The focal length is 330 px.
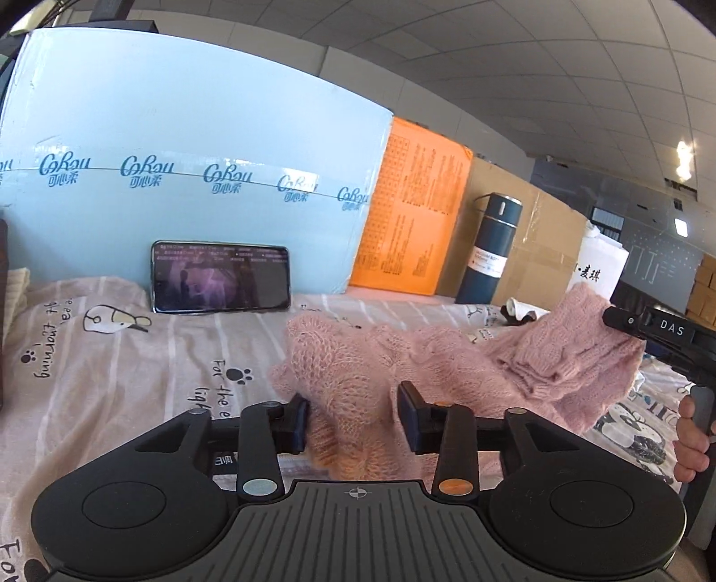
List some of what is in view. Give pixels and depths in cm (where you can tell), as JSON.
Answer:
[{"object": "box", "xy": [179, 157], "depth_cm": 27.0}, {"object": "bed", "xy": [134, 358], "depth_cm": 20.6}, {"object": "flask", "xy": [490, 251], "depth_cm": 55.7}, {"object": "phone", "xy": [220, 278], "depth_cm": 33.5}, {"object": "sweater", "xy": [403, 372]}]

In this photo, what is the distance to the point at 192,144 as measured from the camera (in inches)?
10.74

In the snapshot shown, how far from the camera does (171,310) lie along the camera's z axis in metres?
0.297

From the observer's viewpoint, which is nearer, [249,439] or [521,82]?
[249,439]

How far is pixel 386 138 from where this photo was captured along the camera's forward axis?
426mm

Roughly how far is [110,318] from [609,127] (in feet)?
15.051

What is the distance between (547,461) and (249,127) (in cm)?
36.7

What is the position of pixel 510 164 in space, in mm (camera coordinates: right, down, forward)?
(2777, -2653, 5295)

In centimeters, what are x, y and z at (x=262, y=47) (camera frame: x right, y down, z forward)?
(-115.9, -311.9, 297.6)

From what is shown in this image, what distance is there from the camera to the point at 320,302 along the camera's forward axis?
0.424m

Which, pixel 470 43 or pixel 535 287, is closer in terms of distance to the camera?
pixel 535 287

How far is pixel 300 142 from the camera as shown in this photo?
350mm

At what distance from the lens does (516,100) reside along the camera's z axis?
10.925 ft

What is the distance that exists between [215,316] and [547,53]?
11.044 feet

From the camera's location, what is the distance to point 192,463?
65 millimetres

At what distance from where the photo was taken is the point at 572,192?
17.185 feet

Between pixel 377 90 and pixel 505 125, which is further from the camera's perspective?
pixel 505 125

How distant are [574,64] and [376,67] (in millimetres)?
2620
